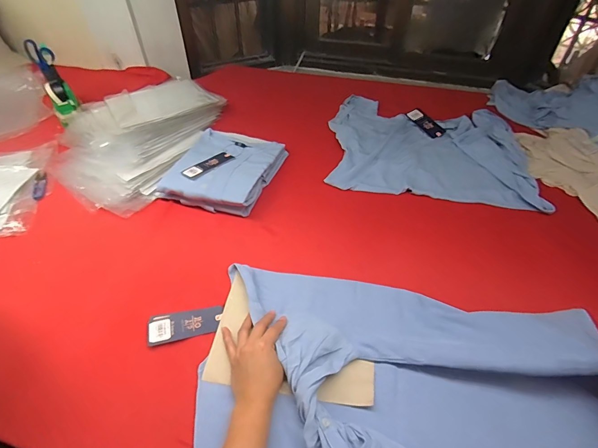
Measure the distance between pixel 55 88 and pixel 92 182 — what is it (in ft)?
1.422

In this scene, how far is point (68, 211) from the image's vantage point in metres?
0.728

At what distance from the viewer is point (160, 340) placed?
535mm

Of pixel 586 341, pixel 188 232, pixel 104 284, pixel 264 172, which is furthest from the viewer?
pixel 264 172

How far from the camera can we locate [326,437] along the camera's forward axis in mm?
422

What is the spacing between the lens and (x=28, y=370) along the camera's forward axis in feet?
1.646

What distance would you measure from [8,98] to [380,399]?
1.539m

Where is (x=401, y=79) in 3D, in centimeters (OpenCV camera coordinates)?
(41.8, -59.4, 138.5)

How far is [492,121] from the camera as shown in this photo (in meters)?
0.887

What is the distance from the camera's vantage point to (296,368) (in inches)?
18.81

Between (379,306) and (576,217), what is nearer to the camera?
(379,306)

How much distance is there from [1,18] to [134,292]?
1378 millimetres

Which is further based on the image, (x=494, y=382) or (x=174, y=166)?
(x=174, y=166)

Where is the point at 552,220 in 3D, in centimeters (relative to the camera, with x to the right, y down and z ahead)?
(50.7, -0.8, 67.9)

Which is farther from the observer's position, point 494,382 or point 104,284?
point 104,284

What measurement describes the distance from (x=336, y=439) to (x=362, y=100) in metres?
0.893

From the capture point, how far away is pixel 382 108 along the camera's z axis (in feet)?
3.699

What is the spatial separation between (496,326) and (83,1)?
1518 millimetres

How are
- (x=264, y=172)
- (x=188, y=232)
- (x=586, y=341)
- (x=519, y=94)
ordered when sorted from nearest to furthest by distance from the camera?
1. (x=586, y=341)
2. (x=188, y=232)
3. (x=264, y=172)
4. (x=519, y=94)

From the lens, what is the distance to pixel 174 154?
2.669 feet

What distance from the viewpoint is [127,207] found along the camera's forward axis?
0.733m

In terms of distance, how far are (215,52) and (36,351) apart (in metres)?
1.442

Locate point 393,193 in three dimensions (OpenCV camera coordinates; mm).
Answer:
(213, -69, 762)
